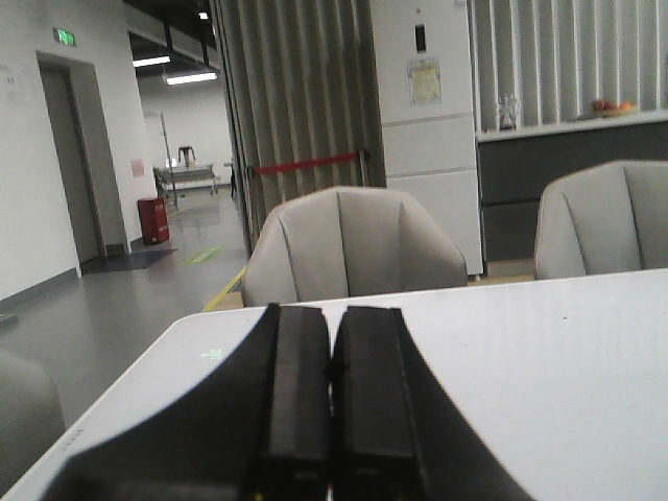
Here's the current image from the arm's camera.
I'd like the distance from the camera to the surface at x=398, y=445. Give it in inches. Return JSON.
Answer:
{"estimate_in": 2.9}
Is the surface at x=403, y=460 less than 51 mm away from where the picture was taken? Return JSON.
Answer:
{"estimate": false}
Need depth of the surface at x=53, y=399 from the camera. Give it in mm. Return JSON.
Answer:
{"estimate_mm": 742}
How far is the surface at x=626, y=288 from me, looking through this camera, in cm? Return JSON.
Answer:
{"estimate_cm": 81.0}
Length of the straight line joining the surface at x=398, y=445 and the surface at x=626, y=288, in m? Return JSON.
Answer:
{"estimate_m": 0.864}
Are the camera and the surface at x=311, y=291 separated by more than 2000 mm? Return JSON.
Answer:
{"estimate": false}
